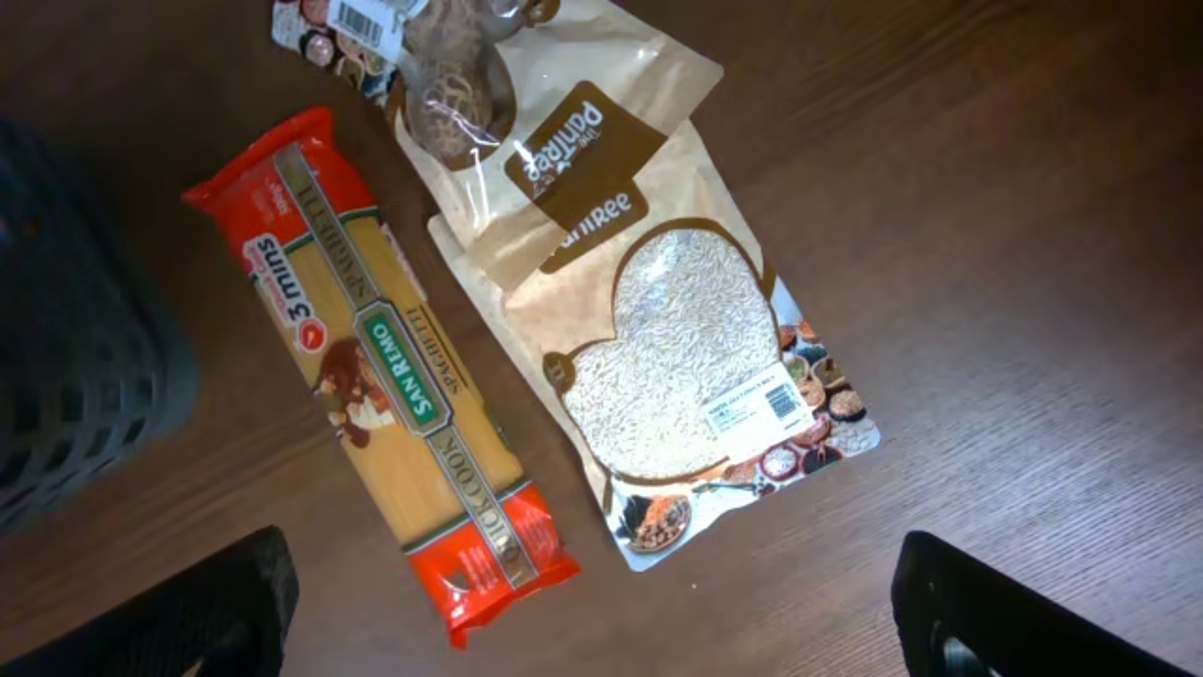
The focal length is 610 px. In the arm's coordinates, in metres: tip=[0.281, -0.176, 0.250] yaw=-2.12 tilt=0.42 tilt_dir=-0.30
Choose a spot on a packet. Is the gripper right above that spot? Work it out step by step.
Packet: pixel (286, 198)
Where the gripper would land: (646, 393)
Gap right in the image ≈ -0.203 m
Gap up in the image ≈ 0.107 m
Image right, in the arm's axes = (cos(yaw), sin(yaw)) = (cos(-2.12), sin(-2.12)) = (-0.522, -0.853)
Image up, in the arm's axes = (-sin(yaw), cos(yaw)) = (0.853, -0.522)
Move = gap right · image right + gap up · image up = -0.203 · (-0.522, -0.853) + 0.107 · (0.853, -0.522) = (0.197, 0.117) m
New position = tip + move = (0.281, -0.176) + (0.197, 0.117) = (0.478, -0.059) m
Distance to move = √(0.197² + 0.117²) = 0.229 m
Lined up (within 0.02 m)? 0.229 ≥ 0.02, so no
